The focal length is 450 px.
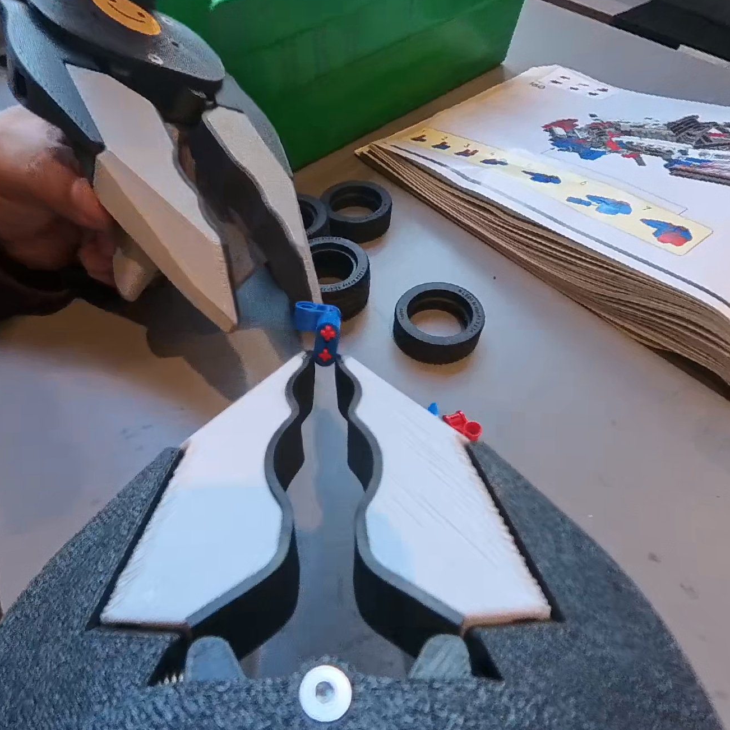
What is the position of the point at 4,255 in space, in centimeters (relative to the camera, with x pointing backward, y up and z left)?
(-22.3, 5.5, 18.6)

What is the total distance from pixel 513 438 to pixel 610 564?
12.9 cm

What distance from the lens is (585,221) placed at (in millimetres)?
241

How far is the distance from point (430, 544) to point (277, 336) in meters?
0.17

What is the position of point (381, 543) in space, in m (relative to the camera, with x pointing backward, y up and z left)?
(-0.073, -0.030, -0.002)

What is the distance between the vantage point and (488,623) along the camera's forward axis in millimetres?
62

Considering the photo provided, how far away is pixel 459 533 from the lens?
0.249 ft

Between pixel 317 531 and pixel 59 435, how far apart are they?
5.04 inches

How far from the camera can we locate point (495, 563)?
0.07 m

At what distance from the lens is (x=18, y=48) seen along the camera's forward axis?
0.14 metres

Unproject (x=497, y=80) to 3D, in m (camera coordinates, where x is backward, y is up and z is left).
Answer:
(-0.397, 0.225, -0.103)

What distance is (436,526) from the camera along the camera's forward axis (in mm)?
77

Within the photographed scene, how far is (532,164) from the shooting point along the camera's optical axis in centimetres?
27.9

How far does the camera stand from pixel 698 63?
41.3 centimetres

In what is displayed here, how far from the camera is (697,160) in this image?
274 millimetres

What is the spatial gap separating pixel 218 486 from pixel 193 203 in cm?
9.8
